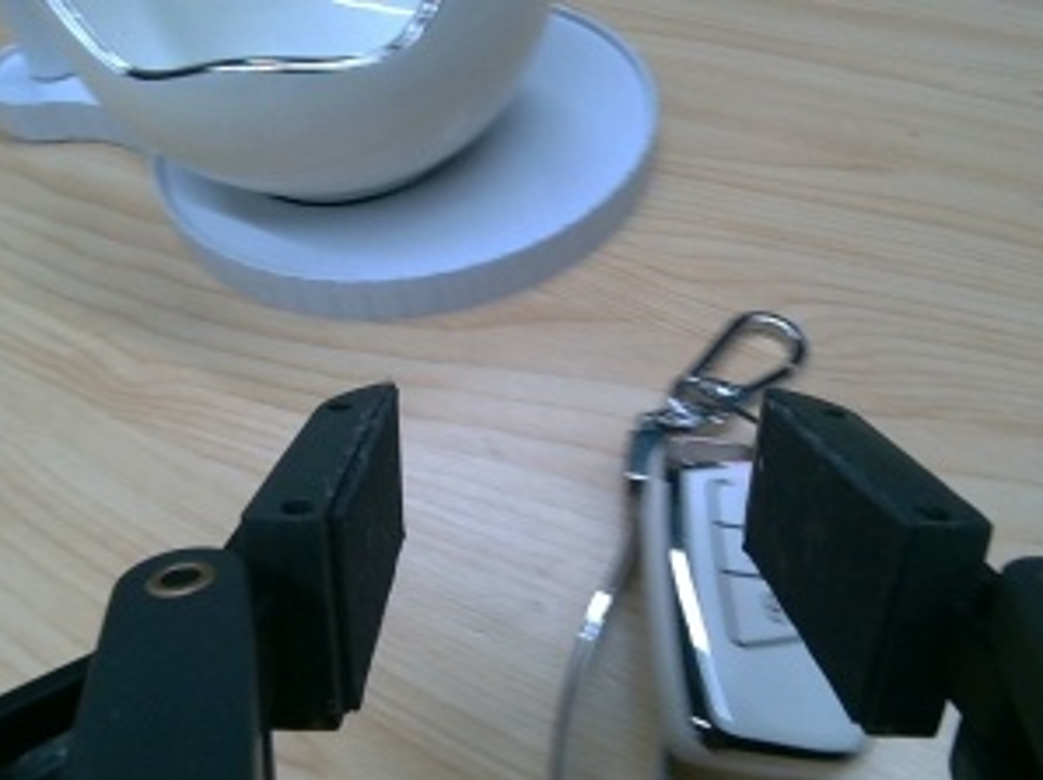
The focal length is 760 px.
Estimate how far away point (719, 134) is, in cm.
26.0
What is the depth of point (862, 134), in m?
0.255
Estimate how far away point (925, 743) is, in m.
0.145
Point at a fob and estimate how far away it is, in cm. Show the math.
Position in the image: (754, 711)
Endpoints: (652, 461), (779, 775)
Size in the image = sqrt((779 - 652)**2 + (775 - 461)**2) = 339 px
Actual size ~ 6.2 cm
Distance from the camera = focal length * actual size / size in the image = 760 * 6.2 / 339 = 13.9 cm
